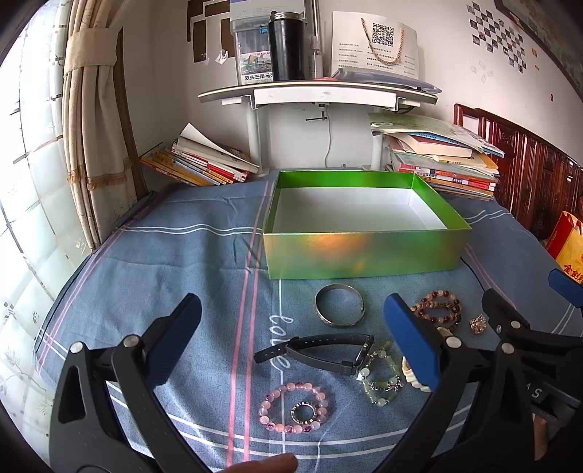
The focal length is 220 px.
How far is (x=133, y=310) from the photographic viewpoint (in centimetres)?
23.7

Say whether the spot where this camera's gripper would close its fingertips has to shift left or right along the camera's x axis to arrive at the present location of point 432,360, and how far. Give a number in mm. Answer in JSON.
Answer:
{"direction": "right", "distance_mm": 50}

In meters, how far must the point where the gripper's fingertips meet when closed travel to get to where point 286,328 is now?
0.119

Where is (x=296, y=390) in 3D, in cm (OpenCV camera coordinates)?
(0.5, 14.6, 16.6)

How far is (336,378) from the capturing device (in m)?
0.173

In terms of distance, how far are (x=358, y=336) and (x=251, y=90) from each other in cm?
38.7

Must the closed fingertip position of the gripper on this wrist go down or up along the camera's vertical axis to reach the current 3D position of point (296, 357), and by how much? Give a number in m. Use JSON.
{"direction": "down", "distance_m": 0.084}

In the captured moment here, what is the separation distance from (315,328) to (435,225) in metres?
0.271

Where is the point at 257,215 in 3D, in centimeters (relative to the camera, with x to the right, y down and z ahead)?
(-6.5, -2.9, 42.2)

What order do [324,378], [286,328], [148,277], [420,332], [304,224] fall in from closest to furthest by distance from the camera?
[420,332]
[324,378]
[286,328]
[148,277]
[304,224]

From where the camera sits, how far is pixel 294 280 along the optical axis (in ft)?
0.932

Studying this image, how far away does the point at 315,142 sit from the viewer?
25.26 inches

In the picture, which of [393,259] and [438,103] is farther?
[438,103]

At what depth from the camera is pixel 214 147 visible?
49.2cm

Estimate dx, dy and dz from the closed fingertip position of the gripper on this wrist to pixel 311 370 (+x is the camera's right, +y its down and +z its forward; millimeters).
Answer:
(19, 98, 53)

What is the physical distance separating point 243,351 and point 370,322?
5.52 inches

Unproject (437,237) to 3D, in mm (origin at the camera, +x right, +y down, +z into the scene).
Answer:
(181, 9, 236)

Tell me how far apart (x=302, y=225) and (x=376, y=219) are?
136 millimetres

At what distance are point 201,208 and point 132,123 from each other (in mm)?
333

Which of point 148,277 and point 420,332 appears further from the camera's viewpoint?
point 148,277

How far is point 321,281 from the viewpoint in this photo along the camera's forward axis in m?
0.280

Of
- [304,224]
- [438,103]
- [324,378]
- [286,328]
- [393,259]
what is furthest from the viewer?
[438,103]

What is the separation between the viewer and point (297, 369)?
0.185 m

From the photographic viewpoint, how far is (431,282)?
258 millimetres

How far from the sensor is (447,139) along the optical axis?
0.372m

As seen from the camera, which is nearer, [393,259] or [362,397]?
[362,397]

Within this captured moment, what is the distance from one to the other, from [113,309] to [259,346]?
0.225m
